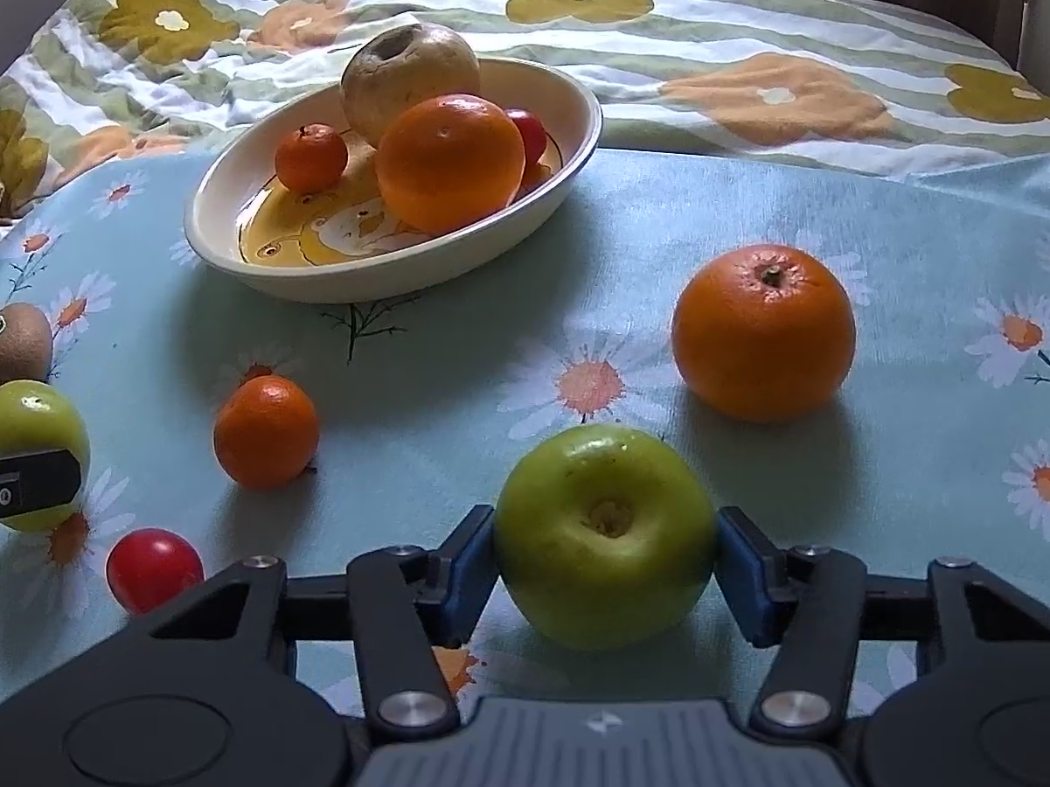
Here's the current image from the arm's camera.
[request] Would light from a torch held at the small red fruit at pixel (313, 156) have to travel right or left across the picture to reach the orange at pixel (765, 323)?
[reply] Right
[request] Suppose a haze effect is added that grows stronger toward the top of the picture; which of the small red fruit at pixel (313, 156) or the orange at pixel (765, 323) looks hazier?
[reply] The small red fruit
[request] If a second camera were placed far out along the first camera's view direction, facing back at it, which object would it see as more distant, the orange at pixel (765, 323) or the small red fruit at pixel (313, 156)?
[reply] The orange
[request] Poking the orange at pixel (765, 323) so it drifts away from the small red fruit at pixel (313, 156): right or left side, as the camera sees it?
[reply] Left
